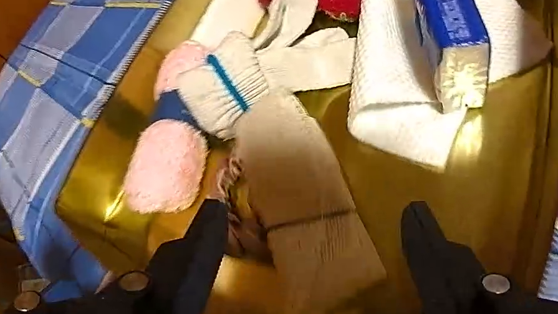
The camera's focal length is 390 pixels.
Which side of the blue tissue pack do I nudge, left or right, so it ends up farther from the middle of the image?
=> left
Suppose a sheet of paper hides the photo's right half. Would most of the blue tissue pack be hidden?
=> yes
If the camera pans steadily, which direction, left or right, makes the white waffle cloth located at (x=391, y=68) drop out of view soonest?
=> left
